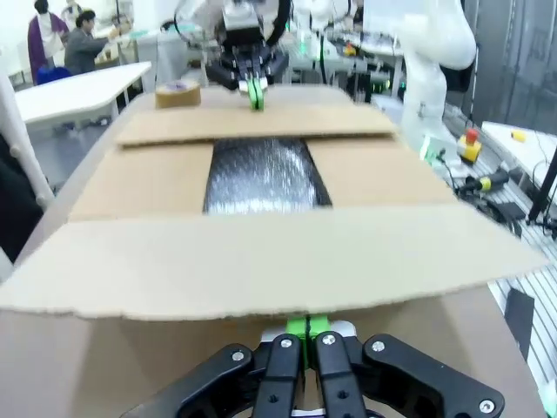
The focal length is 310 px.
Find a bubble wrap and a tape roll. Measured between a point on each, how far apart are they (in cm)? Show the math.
Bubble wrap: at (265, 175), depth ≈ 29.7 cm
Tape roll: at (178, 93), depth ≈ 67.6 cm
Gap in the image plane ≈ 32.5 cm
Depth gap = 67.6 − 29.7 = 37.9 cm
Total distance = √(gap in the image plane² + depth gap²) = √(32.5² + 37.9²) = 49.9 cm
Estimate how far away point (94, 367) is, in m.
0.230
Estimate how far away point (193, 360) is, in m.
0.247
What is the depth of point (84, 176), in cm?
47.6
